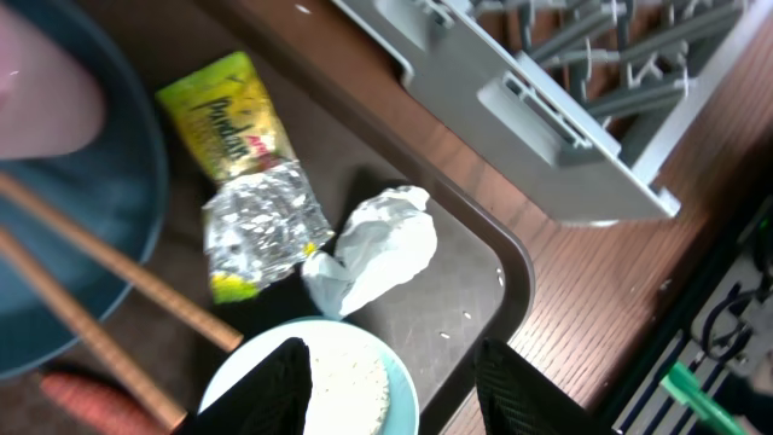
Would you say the pink cup is less than 40 centimeters from the gripper's fingertips?
A. No
B. Yes
Answer: B. Yes
